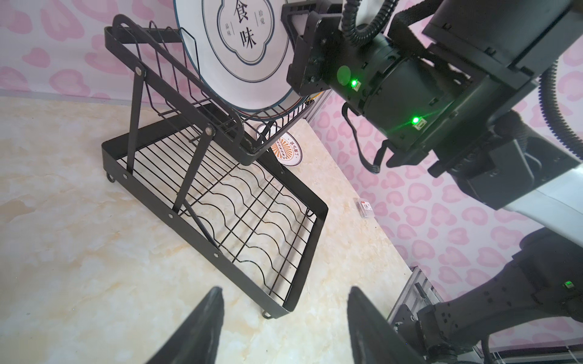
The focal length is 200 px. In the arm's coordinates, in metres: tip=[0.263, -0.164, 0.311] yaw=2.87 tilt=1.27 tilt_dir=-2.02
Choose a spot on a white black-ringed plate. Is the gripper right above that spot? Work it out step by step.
White black-ringed plate: at (221, 62)
Going straight down, the gripper lands at: (171, 360)
Error right in the picture: about -0.076 m (measured parallel to the ground, though from here the point appears right of the landing spot)
Error up in the picture: about 0.304 m
Picture right, in the arm's axes = (cos(yaw), sin(yaw)) = (cos(2.87), sin(2.87)) = (-0.963, 0.268)
Picture up, in the arm's axes = (-sin(yaw), cos(yaw)) = (-0.268, -0.963)
Move = error right * picture right + error up * picture up = -0.076 * (-0.963, 0.268) + 0.304 * (-0.268, -0.963) = (-0.008, -0.313) m
Goal = tip + move = (0.263, -0.164) + (-0.008, -0.313) = (0.255, -0.477) m
Length of the move = sqrt((-0.008)^2 + (-0.313)^2) = 0.313 m
Lined up (within 0.02 m)? 0.313 >= 0.02, so no
